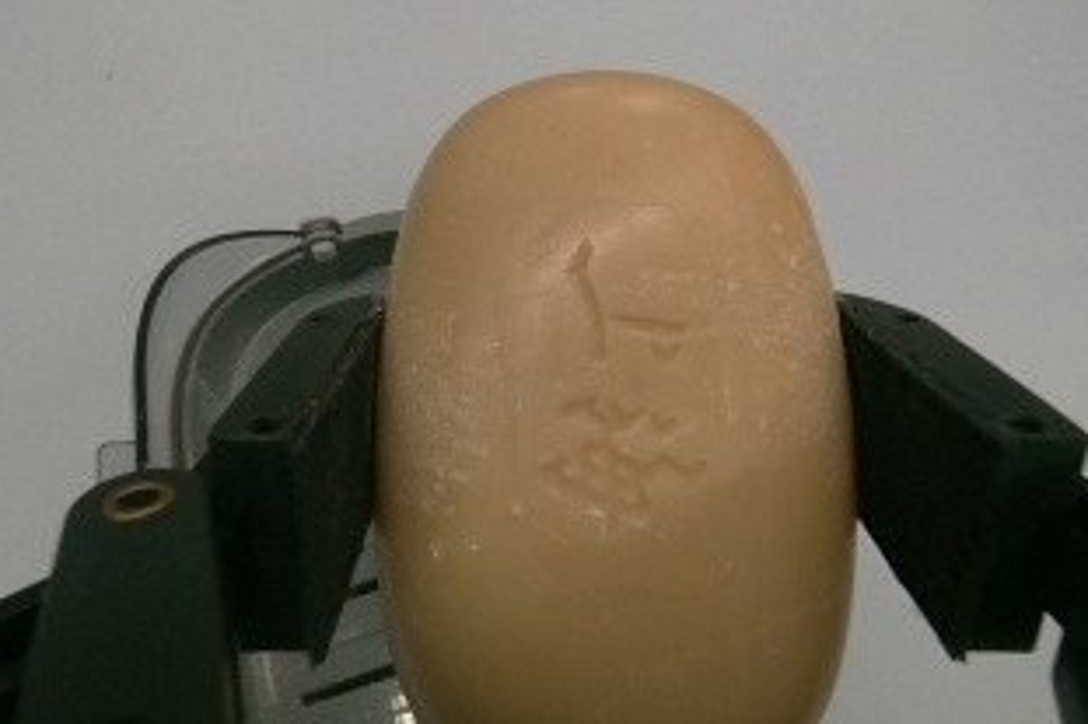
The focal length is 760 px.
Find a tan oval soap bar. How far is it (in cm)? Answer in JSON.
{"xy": [613, 452], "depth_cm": 7.2}
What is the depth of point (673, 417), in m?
0.073
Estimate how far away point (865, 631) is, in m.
0.184
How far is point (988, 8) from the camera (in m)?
0.319
